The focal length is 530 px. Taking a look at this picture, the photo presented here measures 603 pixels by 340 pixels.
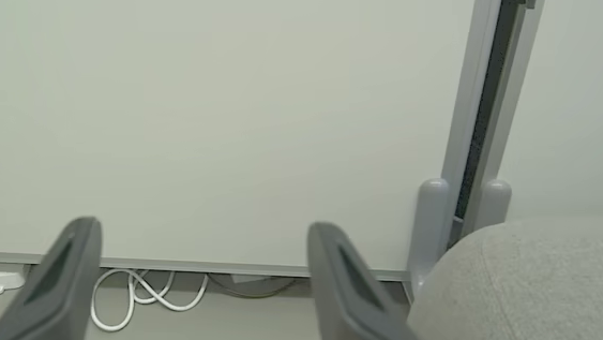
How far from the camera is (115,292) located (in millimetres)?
854

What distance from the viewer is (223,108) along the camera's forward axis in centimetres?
71.0

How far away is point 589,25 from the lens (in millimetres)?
676

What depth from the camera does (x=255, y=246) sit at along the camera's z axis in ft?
2.656

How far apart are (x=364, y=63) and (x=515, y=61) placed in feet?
0.589

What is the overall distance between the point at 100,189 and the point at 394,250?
458 mm

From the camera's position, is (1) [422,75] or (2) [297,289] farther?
(2) [297,289]

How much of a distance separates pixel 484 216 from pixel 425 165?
0.118m

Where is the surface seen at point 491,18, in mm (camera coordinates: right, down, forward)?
(219, -177, 673)

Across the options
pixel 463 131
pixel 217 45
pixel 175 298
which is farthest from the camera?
pixel 175 298

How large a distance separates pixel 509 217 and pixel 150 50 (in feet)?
1.813

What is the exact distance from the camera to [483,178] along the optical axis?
767 mm

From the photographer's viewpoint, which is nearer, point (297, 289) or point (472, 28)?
point (472, 28)

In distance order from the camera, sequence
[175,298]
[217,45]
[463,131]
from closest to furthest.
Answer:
[217,45], [463,131], [175,298]

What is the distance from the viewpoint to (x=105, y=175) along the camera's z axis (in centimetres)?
75.0

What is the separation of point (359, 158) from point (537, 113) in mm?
226

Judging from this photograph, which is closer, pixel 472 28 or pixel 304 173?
pixel 472 28

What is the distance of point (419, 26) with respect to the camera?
0.672 m

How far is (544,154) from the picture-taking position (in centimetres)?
75.4

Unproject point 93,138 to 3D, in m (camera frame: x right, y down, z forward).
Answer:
(-0.300, -0.047, 0.722)

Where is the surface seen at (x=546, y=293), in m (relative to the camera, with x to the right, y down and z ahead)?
(0.167, 0.086, 0.386)

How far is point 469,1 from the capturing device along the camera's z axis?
26.05 inches

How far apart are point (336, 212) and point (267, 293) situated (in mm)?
202
